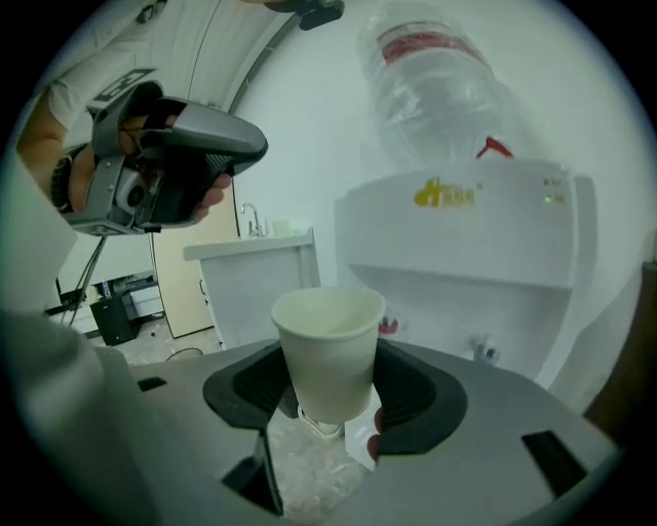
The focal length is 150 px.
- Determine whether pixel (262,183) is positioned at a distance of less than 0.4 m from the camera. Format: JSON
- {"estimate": false}
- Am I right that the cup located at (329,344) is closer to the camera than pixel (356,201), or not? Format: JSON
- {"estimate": true}
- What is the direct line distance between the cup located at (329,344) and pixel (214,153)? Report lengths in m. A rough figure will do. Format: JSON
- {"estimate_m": 0.15}
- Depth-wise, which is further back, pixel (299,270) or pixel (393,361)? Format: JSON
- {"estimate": "pixel (299,270)"}
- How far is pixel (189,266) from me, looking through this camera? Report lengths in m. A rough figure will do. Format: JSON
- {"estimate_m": 1.34}
